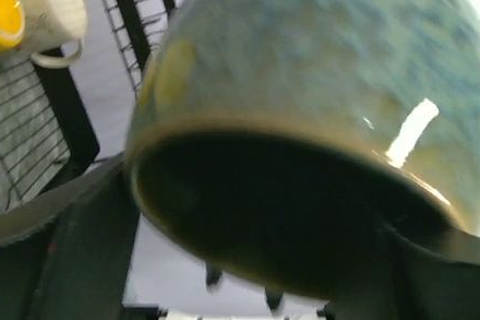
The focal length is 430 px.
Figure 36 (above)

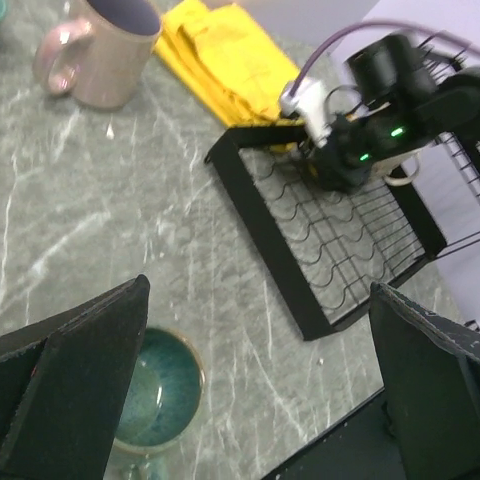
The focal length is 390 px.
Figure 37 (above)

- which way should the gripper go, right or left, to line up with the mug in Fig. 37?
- left
